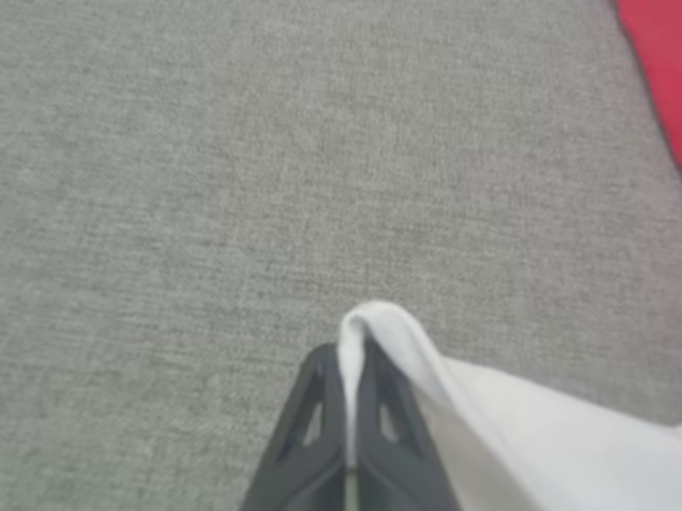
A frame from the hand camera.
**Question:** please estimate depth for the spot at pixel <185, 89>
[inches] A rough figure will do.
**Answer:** 7 inches

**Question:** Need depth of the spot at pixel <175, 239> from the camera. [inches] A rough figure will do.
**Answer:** 5 inches

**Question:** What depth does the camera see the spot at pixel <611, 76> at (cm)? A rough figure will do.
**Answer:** 20 centimetres

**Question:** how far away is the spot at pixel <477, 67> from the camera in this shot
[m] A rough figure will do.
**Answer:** 0.19 metres

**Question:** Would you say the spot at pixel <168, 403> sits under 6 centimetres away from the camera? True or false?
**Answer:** false

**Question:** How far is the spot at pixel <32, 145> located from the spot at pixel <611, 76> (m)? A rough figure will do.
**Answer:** 0.17 metres

